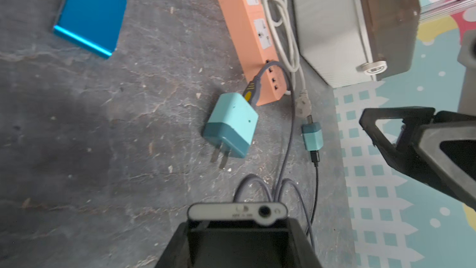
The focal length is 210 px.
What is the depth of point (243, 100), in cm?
19.8
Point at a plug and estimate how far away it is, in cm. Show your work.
Position in the image: (228, 133)
Opposite edges: (207, 121), (251, 139)
Span in the image = √((251 - 207)² + (139 - 121)²) = 48 px
Physical span ≈ 4.4 cm
Depth = focal length · physical span / span in the image = 210 · 4.4 / 48 = 19.3 cm
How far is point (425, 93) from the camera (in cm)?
64.8
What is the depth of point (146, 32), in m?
0.159
